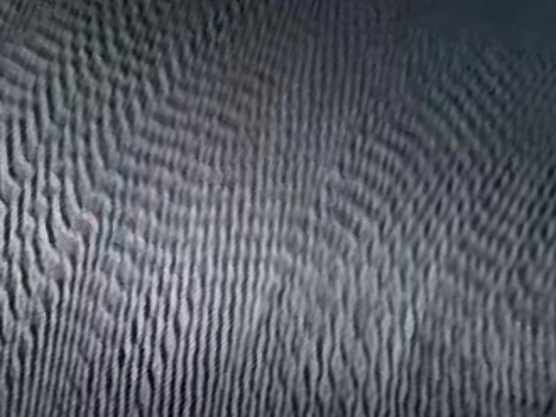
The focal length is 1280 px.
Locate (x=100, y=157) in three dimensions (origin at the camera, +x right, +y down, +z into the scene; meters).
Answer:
(-0.058, -0.016, 0.413)

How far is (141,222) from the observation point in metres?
0.391

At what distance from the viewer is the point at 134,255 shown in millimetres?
386

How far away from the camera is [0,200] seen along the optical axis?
412 mm

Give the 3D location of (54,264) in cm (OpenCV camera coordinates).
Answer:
(-6.9, 1.7, 39.2)

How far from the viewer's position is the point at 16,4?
0.478 metres

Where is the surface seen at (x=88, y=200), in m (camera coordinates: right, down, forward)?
(-0.060, -0.003, 0.404)

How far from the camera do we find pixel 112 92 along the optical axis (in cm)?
43.6

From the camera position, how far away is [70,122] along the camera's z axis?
1.402 feet

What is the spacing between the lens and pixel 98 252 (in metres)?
0.387

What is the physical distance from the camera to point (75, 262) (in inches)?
15.37

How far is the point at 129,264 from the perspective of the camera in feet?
1.261
